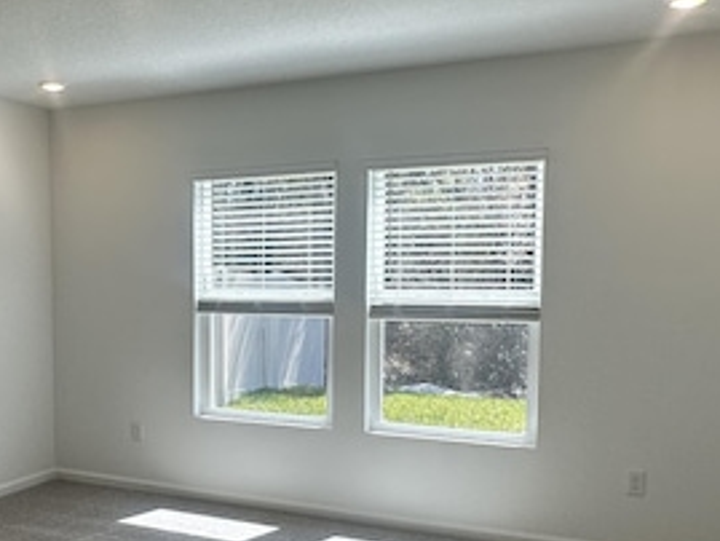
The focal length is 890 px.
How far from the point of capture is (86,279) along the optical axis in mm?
5667

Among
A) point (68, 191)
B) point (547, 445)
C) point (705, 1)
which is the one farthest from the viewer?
point (68, 191)

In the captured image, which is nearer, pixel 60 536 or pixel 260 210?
pixel 60 536

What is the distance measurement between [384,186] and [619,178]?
3.89 ft

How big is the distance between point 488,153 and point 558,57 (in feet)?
1.80

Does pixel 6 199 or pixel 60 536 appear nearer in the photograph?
pixel 60 536

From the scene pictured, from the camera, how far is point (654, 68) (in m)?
4.55

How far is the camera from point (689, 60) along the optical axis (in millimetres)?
4508

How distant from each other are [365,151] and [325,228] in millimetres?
496

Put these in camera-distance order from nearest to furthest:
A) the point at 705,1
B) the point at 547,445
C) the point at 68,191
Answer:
the point at 705,1, the point at 547,445, the point at 68,191

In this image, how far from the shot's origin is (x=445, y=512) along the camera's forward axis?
486 cm

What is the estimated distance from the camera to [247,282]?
537 centimetres

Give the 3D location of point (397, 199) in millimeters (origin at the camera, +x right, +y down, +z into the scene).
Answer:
(174, -377, 5023)

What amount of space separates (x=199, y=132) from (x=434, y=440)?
7.49 feet

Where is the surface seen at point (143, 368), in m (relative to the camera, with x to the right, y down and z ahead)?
(-1.39, 0.63, 5.52)

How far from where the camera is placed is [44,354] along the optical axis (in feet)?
18.6

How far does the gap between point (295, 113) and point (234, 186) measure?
59cm

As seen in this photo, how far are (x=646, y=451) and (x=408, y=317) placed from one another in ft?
4.39

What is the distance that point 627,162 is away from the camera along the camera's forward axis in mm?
4598

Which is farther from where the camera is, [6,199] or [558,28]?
[6,199]

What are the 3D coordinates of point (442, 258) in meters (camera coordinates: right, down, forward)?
(0.41, -0.05, 4.95)

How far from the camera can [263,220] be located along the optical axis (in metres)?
5.33

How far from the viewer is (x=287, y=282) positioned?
527 cm
